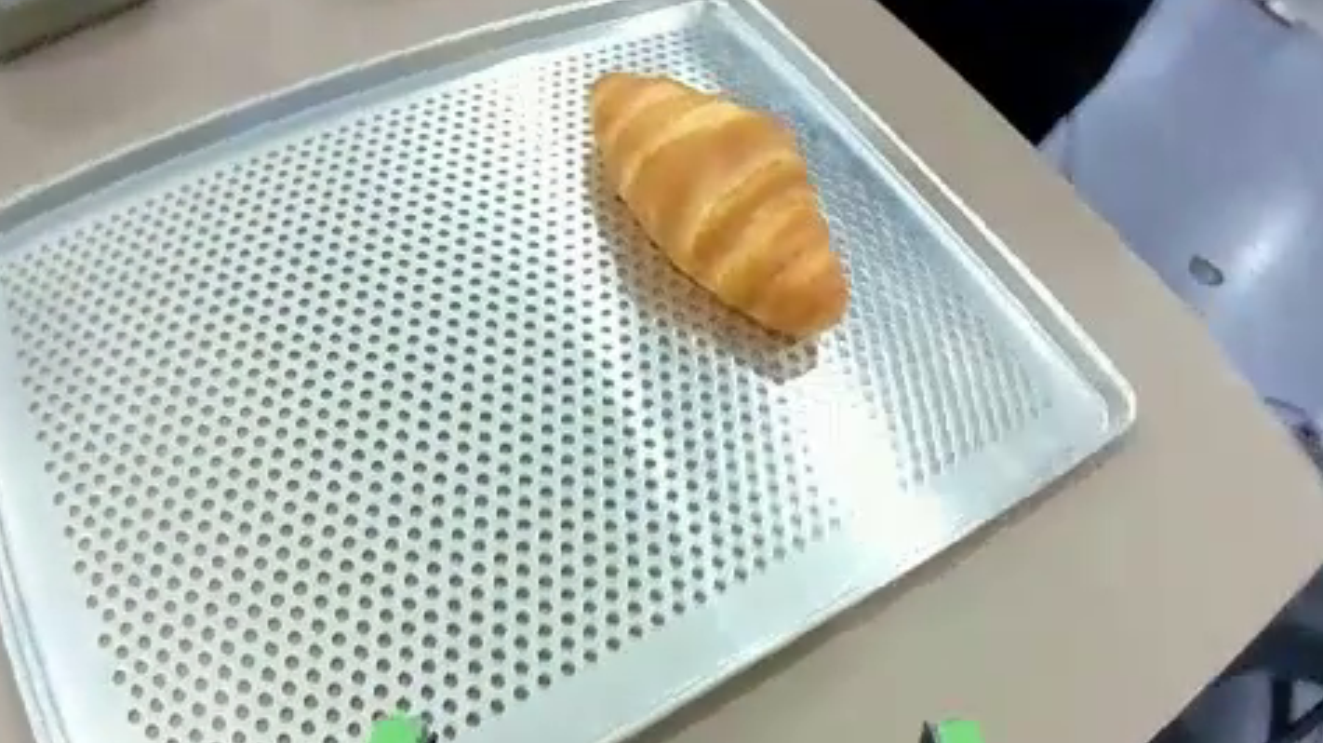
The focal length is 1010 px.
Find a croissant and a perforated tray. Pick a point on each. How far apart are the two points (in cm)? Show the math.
Croissant: pixel (701, 166), depth ≈ 35.7 cm
Perforated tray: pixel (347, 423), depth ≈ 33.2 cm
Difference in the image plane ≈ 15.4 cm
Depth difference = 35.7 - 33.2 = 2.5 cm
Distance = sqrt(difference in the image plane^2 + depth difference^2) = sqrt(15.4^2 + 2.5^2) = 15.6 cm
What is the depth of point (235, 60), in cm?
42.0
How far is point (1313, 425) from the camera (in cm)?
162.2
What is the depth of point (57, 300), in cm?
33.8
